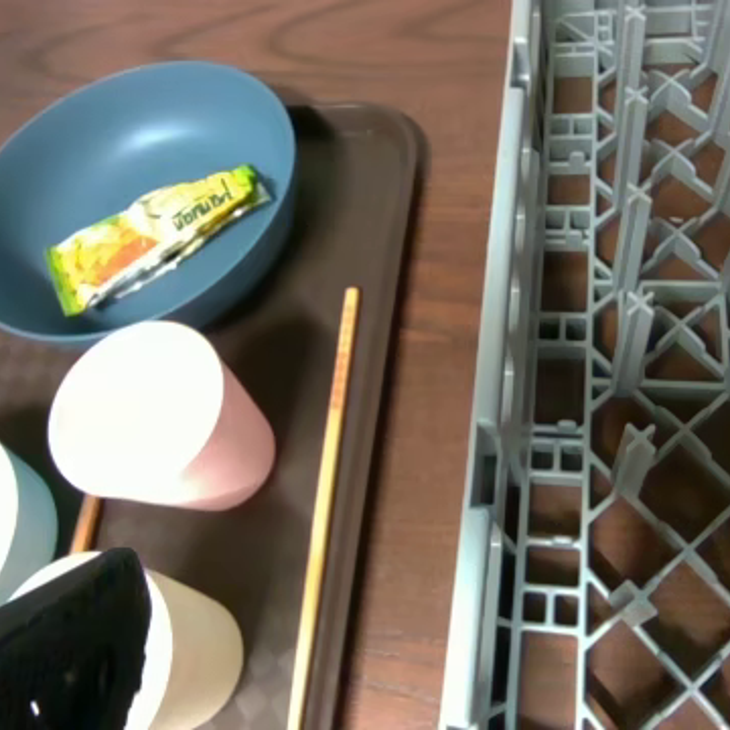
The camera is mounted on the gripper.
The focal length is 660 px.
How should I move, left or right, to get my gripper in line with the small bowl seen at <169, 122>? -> left
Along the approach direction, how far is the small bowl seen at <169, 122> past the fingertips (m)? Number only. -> 0.379
